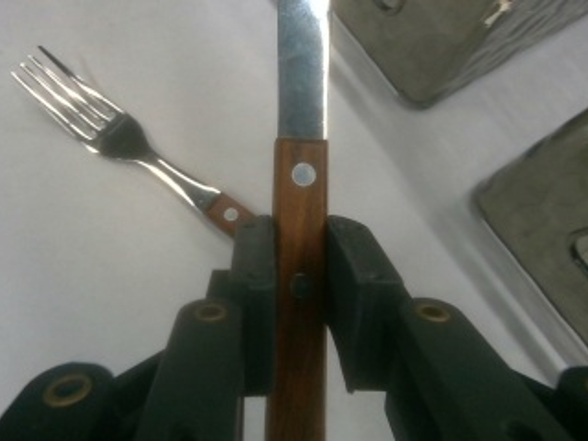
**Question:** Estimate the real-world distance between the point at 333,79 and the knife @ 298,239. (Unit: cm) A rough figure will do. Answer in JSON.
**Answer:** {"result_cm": 14}

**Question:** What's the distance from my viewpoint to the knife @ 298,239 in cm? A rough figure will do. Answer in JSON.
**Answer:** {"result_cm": 8}

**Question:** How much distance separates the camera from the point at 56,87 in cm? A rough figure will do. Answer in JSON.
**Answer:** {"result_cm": 19}

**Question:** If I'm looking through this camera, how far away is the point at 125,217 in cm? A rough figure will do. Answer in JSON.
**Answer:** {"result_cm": 17}

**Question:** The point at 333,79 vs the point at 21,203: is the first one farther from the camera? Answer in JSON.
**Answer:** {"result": true}

